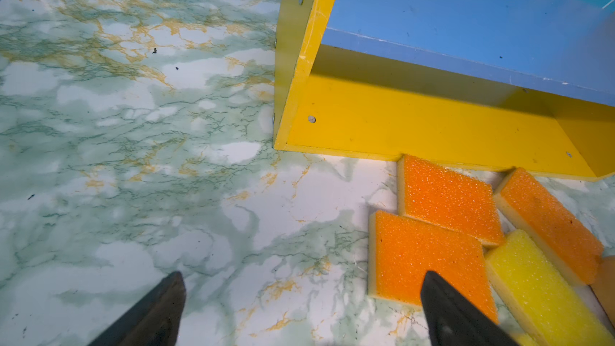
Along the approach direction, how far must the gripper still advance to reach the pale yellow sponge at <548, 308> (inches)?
3.2 inches

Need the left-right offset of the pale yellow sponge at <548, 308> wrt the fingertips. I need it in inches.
right: 9.5 inches

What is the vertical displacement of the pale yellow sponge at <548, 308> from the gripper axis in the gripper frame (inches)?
down: 5.9 inches

